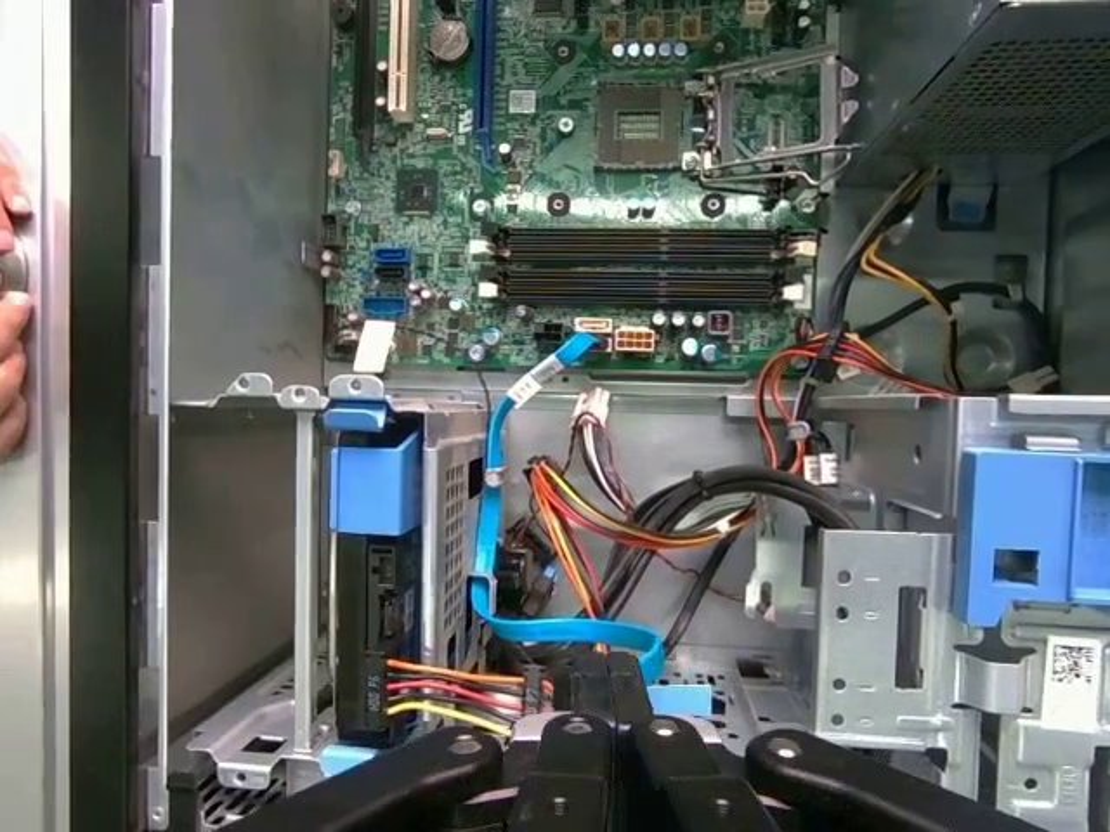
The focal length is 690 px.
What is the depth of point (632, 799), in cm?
11.3
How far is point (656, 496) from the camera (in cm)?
30.3
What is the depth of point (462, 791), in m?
0.098
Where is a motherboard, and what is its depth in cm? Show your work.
Location: (552, 169)
Edges: (328, 186), (821, 186)
Span in pixels = 821 − 328 = 493 px
Actual span ≈ 23.9 cm
Distance from the camera = focal length × actual span ÷ span in pixels = 690 × 23.9 ÷ 493 = 33.5 cm
